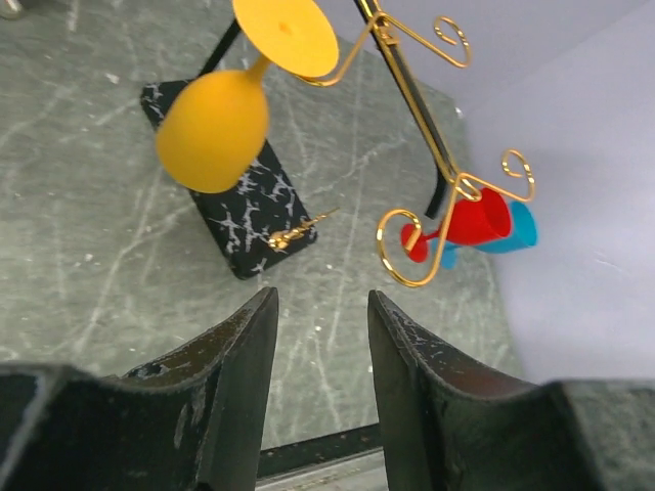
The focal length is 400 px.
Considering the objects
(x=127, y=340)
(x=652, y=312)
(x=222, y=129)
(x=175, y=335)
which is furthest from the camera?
(x=652, y=312)

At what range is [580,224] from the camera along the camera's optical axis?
0.801m

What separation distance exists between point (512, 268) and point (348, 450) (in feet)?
1.944

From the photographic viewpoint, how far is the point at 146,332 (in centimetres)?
40.7

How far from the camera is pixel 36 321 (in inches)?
13.90

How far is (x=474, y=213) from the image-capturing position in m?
0.604

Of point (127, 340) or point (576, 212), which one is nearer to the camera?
point (127, 340)

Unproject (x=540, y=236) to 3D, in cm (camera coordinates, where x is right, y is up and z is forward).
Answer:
(46.4, 2.5, 86.0)

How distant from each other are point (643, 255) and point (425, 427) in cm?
85.3

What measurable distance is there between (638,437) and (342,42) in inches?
33.95

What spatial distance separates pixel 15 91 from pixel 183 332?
297mm

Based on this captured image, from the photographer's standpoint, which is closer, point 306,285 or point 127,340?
point 127,340

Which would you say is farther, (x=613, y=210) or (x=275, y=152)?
(x=613, y=210)

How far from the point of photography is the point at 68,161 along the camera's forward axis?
409 mm

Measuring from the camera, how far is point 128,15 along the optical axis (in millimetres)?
505

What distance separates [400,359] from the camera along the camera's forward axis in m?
0.090

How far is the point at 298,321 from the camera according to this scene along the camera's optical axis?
52.5 cm

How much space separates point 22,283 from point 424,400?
1.333 feet

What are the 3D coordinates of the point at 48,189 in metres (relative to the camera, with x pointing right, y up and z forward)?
(-0.274, 0.058, 0.390)

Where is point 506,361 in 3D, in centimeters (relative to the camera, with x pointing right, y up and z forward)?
(36.3, -22.9, 80.4)

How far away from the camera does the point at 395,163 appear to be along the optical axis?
30.39 inches

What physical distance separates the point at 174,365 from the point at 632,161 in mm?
917

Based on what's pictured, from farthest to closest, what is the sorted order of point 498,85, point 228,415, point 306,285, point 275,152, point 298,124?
point 498,85
point 298,124
point 275,152
point 306,285
point 228,415
